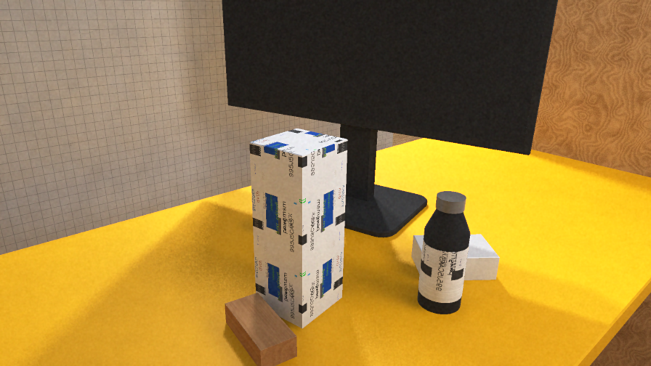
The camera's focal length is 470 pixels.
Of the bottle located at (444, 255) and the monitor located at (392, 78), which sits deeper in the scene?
The monitor, it's more distant.
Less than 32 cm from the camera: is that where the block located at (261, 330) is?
No
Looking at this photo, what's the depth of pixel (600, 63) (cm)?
That's 95.9 cm.
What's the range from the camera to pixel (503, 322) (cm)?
Roughly 50.5 cm.
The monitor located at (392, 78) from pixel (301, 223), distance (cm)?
Approximately 32.3 cm.
